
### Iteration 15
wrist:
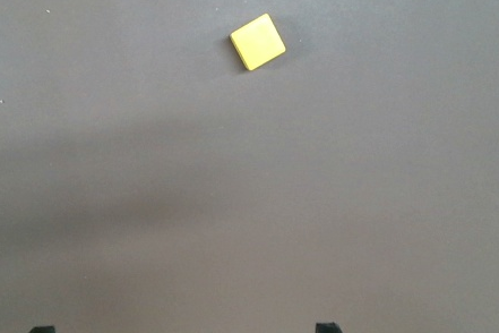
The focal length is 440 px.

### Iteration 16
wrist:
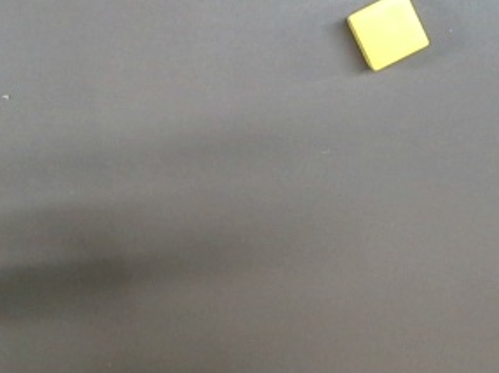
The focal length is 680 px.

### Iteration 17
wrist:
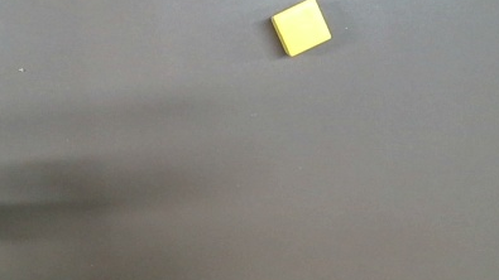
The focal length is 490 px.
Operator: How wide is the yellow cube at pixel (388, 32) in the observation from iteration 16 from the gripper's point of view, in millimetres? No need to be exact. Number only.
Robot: 55
